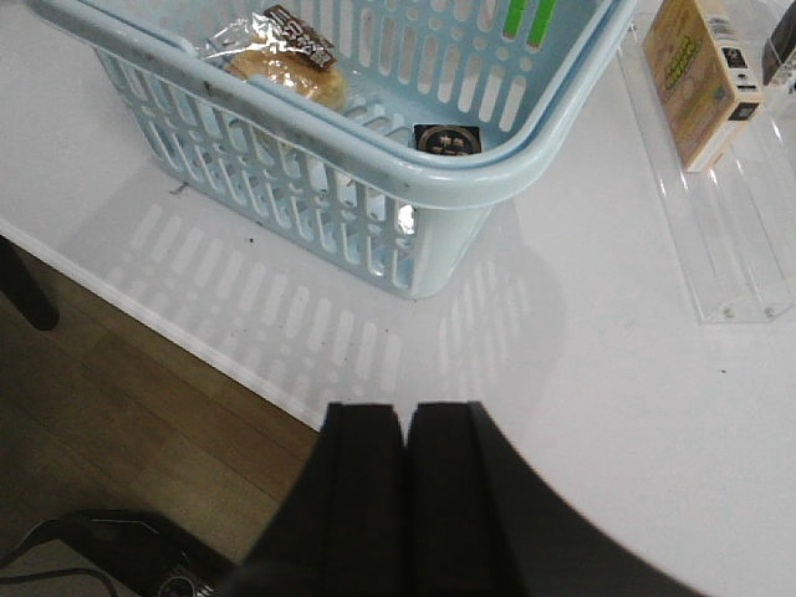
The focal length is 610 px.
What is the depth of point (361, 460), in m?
0.10
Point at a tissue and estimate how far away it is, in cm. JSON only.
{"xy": [447, 141], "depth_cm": 48.3}
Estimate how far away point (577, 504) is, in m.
0.39
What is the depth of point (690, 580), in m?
0.37
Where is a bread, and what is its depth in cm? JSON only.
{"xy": [292, 69], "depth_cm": 47.9}
